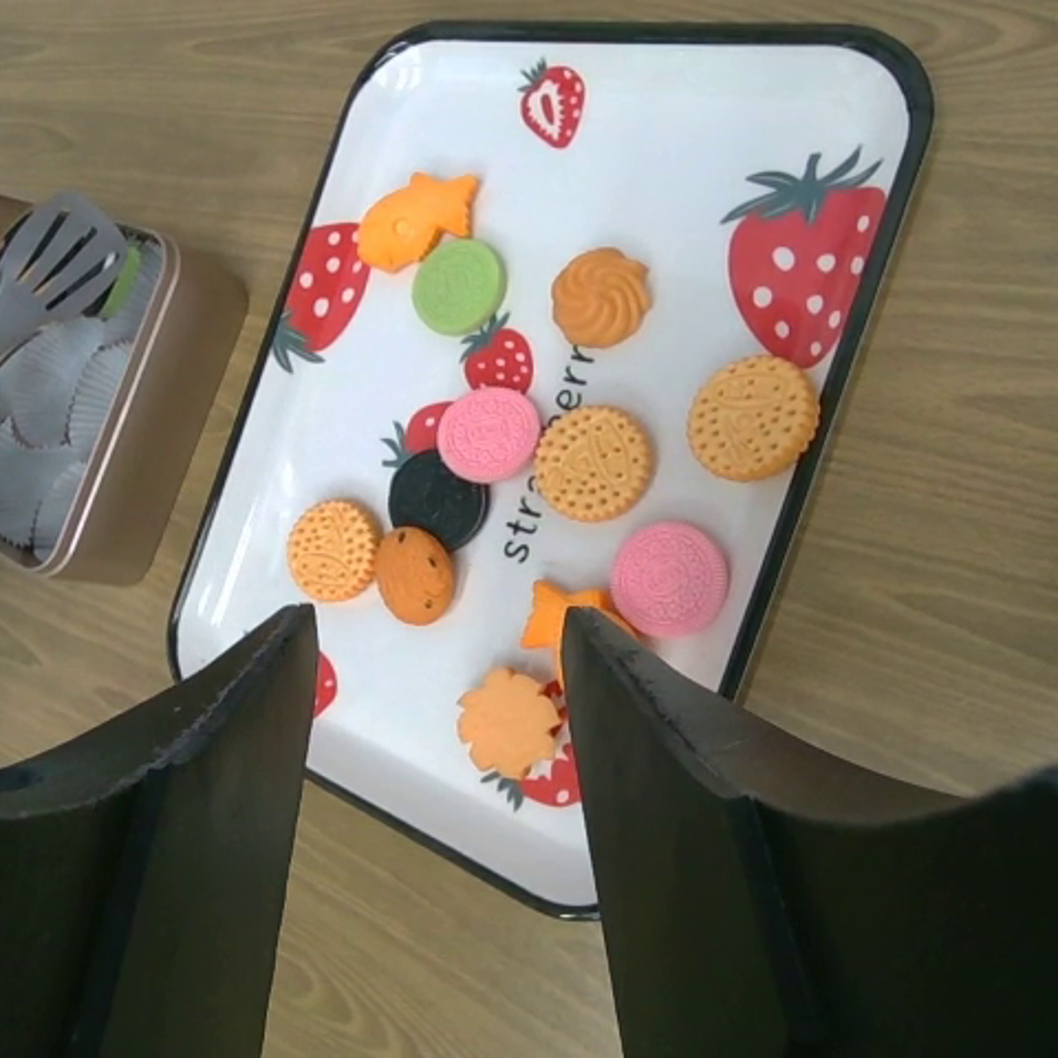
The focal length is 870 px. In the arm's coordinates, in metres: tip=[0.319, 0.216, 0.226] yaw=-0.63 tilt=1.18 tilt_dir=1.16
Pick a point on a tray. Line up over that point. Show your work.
Tray: at (695, 109)
Going straight down, the gripper lands at: (689, 689)
Offset right in the image ≈ 0.025 m
Offset up in the image ≈ 0.234 m
Image right, in the arm's axes = (cos(yaw), sin(yaw)) = (cos(-0.63), sin(-0.63)) = (0.808, -0.589)
Image up, in the arm's axes = (-sin(yaw), cos(yaw)) = (0.589, 0.808)
Move = offset right * image right + offset up * image up = 0.025 * (0.808, -0.589) + 0.234 * (0.589, 0.808) = (0.158, 0.174) m
New position = tip + move = (0.319, 0.216) + (0.158, 0.174) = (0.477, 0.390) m
Distance to move = sqrt(0.158^2 + 0.174^2) = 0.235 m
Lined up to begin with (within 0.02 m)? 0.235 >= 0.02, so no
